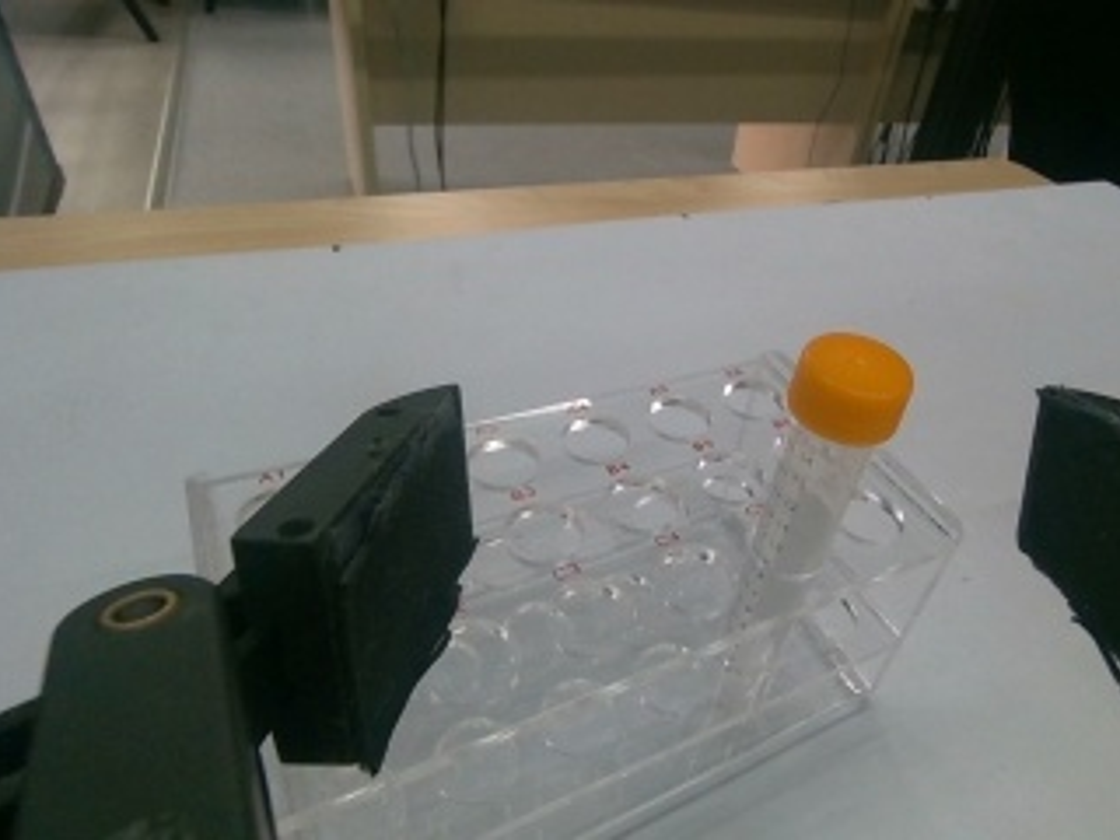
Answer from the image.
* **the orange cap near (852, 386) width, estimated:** 1.9 cm
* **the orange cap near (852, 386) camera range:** 13.1 cm
